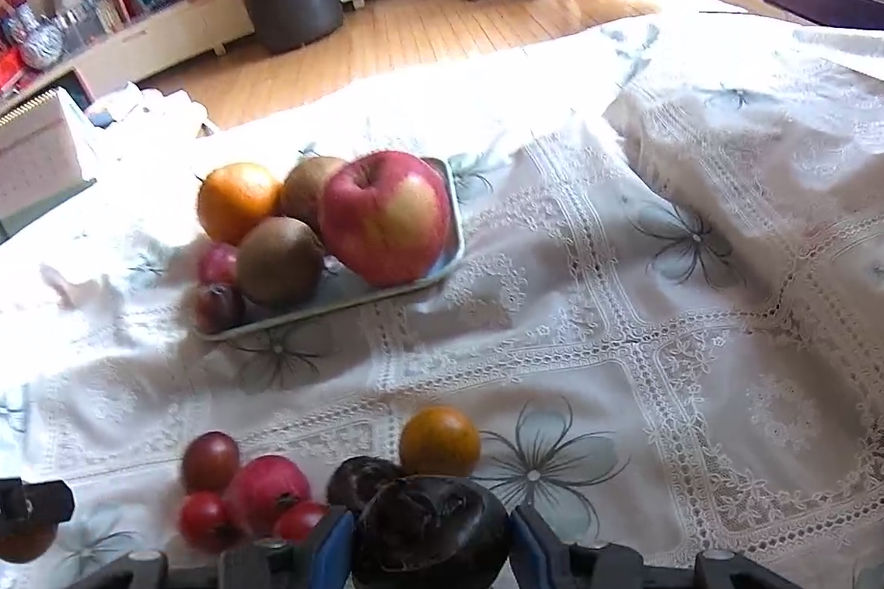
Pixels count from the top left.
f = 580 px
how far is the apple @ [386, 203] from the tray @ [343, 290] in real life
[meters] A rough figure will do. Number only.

0.08

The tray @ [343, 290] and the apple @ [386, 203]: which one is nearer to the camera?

apple

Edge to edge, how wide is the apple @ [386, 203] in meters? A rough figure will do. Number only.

0.07

